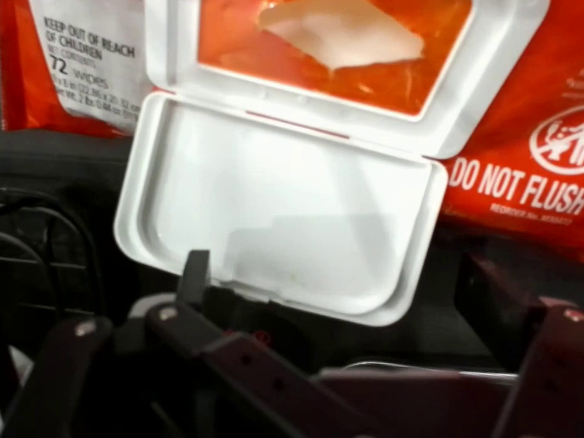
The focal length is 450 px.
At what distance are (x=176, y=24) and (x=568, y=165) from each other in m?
0.134

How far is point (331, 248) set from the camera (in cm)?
16.5

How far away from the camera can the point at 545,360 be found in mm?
97

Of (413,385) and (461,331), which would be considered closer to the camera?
(413,385)

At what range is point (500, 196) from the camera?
164 millimetres

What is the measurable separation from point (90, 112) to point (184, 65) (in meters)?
0.050

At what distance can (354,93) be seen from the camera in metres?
0.150

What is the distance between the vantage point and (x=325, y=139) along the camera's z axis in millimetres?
159

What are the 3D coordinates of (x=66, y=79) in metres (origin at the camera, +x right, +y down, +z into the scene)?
(-0.086, -0.053, 0.166)

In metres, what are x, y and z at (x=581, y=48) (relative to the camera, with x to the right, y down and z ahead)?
(0.078, -0.046, 0.130)

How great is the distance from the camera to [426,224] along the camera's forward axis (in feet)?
0.527

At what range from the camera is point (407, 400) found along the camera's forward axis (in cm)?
9.1

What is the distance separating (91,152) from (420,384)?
0.685 ft

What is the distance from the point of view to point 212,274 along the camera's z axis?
16.9 cm

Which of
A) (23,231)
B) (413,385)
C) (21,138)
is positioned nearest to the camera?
(413,385)

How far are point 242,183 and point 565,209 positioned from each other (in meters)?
0.110

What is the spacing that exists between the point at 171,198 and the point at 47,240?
0.093 m

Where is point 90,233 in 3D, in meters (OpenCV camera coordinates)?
(-0.094, 0.007, 0.202)

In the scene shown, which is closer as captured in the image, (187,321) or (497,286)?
(187,321)

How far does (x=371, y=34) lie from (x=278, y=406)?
0.354 feet

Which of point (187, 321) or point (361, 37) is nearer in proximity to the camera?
point (187, 321)

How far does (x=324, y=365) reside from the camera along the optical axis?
0.897ft

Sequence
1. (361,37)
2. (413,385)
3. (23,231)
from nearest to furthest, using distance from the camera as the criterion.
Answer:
(413,385)
(361,37)
(23,231)
